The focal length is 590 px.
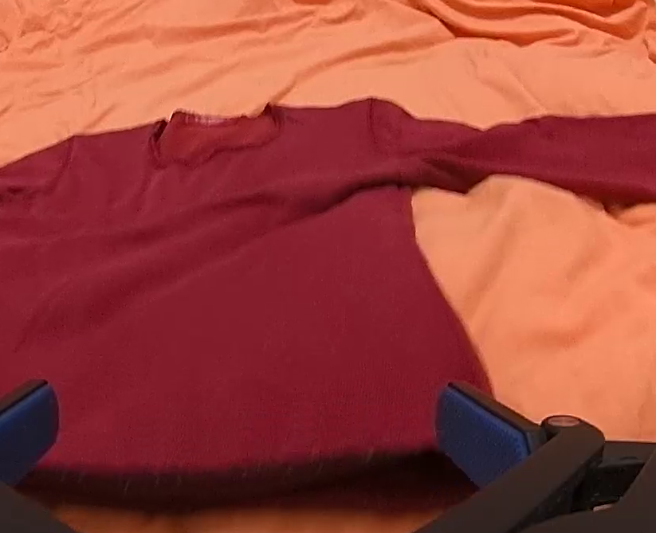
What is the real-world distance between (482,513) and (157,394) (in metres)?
0.191

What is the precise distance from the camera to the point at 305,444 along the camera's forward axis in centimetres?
19.5

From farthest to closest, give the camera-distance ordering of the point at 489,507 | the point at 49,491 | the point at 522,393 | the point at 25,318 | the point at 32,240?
the point at 32,240
the point at 25,318
the point at 522,393
the point at 49,491
the point at 489,507

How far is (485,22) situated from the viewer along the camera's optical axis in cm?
93.8

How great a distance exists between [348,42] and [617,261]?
26.92 inches

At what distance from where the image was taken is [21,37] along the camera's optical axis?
46.32 inches

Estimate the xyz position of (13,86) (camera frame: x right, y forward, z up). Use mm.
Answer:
(-561, 924, 326)

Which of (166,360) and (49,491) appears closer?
(49,491)

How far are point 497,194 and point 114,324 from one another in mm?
265

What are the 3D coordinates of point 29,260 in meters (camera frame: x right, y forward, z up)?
(-0.180, 0.328, 0.002)

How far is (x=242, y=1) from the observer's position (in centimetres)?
104.1

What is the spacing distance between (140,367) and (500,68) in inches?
25.53

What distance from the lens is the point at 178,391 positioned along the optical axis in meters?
0.238

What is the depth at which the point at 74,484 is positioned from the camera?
19.7cm

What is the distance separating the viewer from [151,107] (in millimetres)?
739

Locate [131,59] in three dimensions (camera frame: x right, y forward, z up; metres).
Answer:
(-0.338, 0.955, 0.365)

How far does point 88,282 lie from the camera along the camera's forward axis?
0.310 meters

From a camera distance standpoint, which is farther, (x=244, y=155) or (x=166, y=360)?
(x=244, y=155)

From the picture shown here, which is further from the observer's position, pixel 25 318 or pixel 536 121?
pixel 536 121

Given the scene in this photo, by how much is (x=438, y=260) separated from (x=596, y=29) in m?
0.777

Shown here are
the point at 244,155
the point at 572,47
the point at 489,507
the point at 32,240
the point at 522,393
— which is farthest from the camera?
the point at 572,47

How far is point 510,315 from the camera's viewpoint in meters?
0.287

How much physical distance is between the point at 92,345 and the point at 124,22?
107.2 cm
